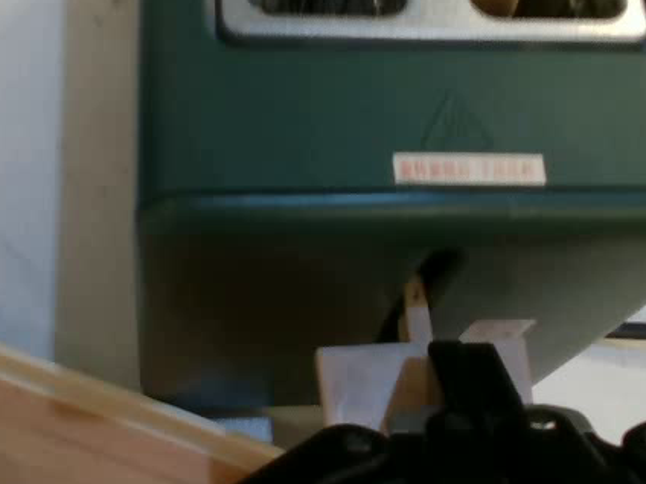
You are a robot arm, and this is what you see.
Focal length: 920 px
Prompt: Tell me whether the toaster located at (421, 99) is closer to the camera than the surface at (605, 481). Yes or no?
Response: no

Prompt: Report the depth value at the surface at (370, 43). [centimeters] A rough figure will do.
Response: 19

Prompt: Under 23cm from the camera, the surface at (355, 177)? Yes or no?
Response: yes

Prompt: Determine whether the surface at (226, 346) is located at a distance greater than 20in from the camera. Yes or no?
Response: no

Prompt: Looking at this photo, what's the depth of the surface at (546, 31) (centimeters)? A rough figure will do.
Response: 20

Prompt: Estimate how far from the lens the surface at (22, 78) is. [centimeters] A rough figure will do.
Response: 36

